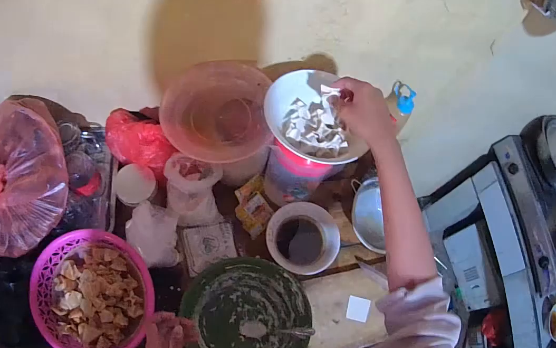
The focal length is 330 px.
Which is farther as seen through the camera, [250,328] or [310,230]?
[310,230]

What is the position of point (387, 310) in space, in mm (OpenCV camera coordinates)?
(139, 173, 368)

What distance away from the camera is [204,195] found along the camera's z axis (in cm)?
63.5

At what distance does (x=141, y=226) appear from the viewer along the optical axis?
1.785 ft

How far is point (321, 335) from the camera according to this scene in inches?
24.40

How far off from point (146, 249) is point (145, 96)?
0.341 meters

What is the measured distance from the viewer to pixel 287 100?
57.0 centimetres

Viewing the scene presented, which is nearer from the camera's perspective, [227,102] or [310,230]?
[227,102]

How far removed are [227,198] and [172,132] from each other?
19.8 centimetres

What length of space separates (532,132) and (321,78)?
46.07 inches

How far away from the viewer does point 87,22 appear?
0.462 meters

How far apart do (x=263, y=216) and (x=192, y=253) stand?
18.3 centimetres

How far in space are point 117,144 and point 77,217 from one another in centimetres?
19.5

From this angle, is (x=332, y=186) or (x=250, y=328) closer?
(x=250, y=328)

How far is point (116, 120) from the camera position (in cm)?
63.1

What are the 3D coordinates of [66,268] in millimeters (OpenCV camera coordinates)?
(-421, 198, 533)

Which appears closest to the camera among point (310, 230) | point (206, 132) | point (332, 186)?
point (206, 132)

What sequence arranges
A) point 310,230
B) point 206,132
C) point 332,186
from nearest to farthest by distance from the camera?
point 206,132
point 332,186
point 310,230

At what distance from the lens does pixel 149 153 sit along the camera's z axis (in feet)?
1.877

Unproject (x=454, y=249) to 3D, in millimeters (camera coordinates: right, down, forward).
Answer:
(958, 421, 1550)

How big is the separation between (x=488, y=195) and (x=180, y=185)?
1274 millimetres

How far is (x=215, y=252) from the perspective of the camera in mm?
619

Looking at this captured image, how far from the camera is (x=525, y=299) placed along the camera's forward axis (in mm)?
1001
